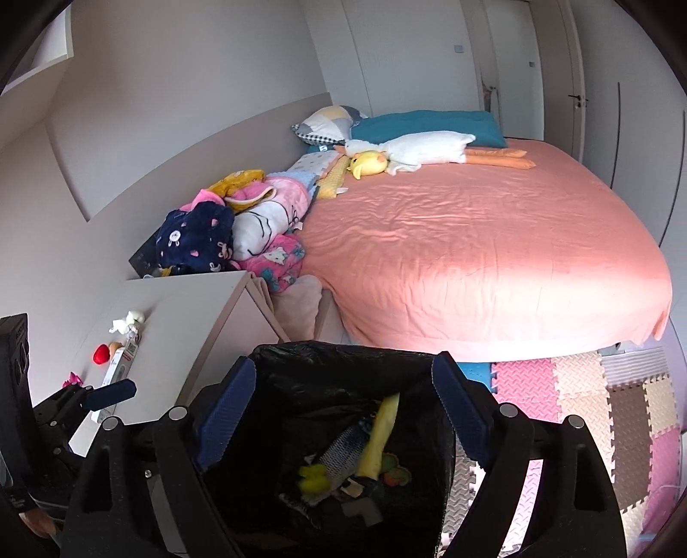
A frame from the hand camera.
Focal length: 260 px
(1) How much distance separates the camera from the yellow toy @ (314,477)?
Solution: Roughly 390 mm from the viewpoint.
(2) what is distance of point (511,248) to the camera
Solution: It's 710 mm away.
(3) Depth to point (485,126), please.
Solution: Around 1302 mm.
(4) Of the yellow wrapper @ (380,438) and point (524,289), which has the smaller depth?
Solution: Going with the yellow wrapper @ (380,438).
(5) Depth to point (548,163), please.
Solution: Approximately 1060 mm.
